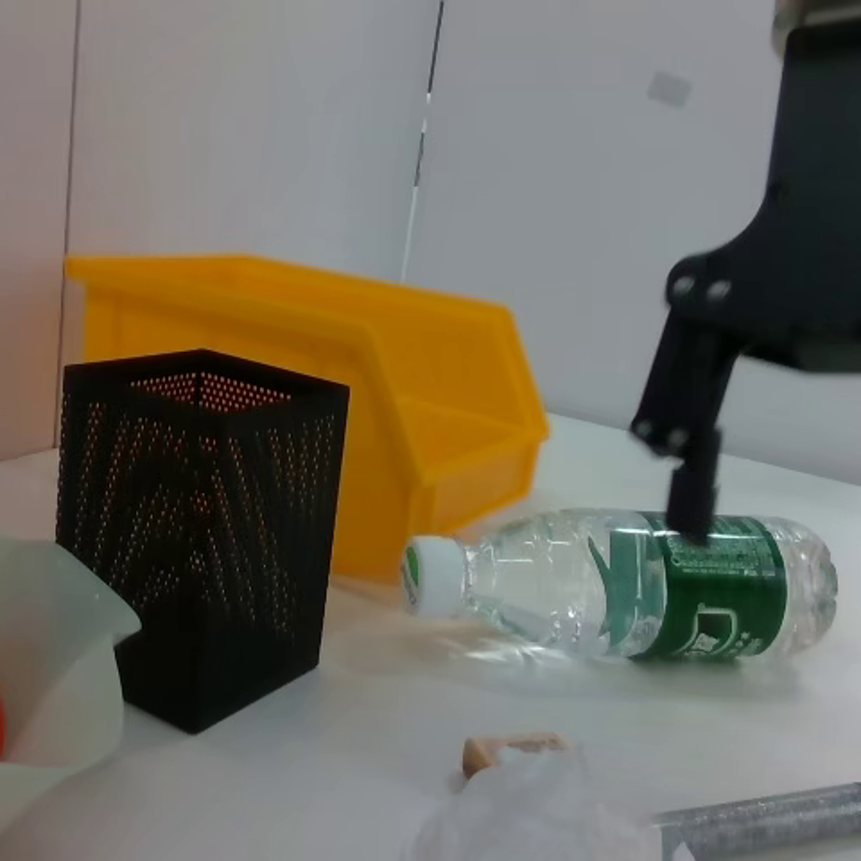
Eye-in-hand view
object width the pen holder: 9.6 centimetres
approx. length of the pen holder: 14.3 centimetres
depth of the grey pen-shaped stick: 34.8 centimetres
